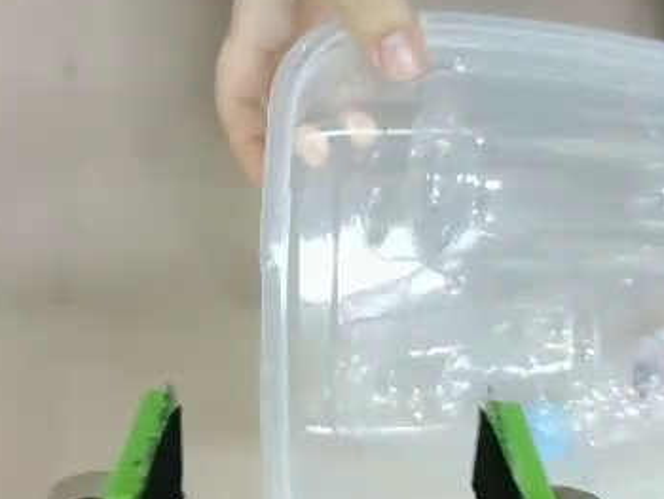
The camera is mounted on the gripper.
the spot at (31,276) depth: 35.7 centimetres
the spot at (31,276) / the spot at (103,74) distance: 11.9 centimetres
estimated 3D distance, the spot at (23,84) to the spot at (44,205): 6.9 centimetres
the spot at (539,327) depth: 32.7 centimetres
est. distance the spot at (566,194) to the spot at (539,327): 6.6 centimetres
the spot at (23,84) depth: 34.5 centimetres
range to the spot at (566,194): 31.4 centimetres
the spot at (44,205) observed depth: 35.5 centimetres
